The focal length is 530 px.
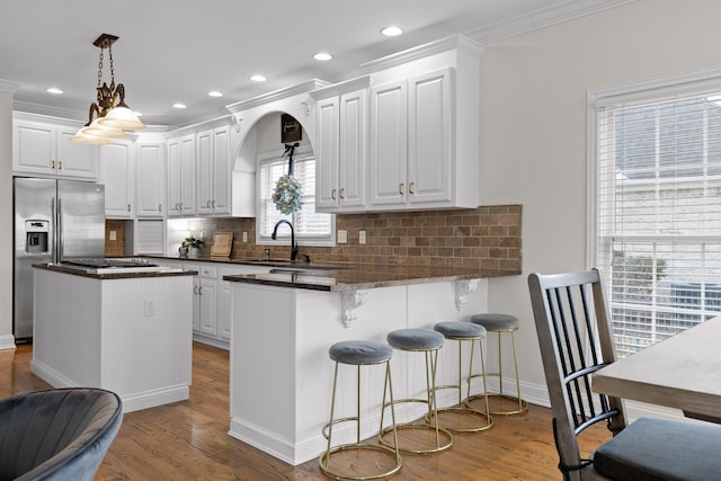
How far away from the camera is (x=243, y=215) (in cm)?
606

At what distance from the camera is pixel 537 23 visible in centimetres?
367

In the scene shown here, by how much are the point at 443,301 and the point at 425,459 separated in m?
1.12

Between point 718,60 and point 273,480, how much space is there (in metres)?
3.21

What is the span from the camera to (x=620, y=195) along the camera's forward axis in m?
3.37

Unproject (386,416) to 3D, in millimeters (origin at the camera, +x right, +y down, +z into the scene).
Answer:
(157, 1045, 3164)

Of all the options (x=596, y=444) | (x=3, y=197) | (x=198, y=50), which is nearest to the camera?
(x=596, y=444)

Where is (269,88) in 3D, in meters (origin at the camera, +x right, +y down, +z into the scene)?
(-0.95, -1.60, 5.60)

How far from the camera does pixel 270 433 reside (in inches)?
112

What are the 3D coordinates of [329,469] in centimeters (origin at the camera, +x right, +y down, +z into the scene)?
(-15, 111, 259)

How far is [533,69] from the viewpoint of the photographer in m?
3.73

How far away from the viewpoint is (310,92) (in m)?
4.80

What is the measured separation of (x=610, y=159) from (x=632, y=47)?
0.68m

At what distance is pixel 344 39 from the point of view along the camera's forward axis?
4184 millimetres

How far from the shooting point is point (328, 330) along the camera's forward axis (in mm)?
2850

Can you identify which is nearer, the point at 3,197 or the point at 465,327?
the point at 465,327

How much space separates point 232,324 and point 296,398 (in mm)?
679

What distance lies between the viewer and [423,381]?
343 centimetres

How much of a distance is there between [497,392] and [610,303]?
3.39 feet

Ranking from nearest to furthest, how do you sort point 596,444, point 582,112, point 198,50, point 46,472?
point 46,472, point 596,444, point 582,112, point 198,50

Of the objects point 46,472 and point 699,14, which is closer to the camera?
point 46,472

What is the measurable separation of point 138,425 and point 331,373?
1.32 metres

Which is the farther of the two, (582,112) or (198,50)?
(198,50)
